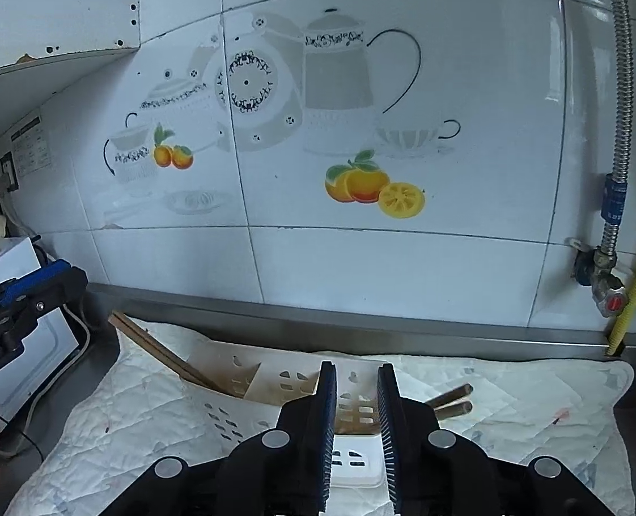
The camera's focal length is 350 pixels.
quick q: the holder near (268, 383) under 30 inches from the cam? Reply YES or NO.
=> YES
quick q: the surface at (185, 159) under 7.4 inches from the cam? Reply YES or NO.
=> NO
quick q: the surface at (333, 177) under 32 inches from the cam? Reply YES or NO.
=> YES
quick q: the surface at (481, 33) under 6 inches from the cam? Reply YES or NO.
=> NO
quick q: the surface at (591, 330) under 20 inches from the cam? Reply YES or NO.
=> YES
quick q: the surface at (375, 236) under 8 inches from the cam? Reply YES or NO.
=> NO
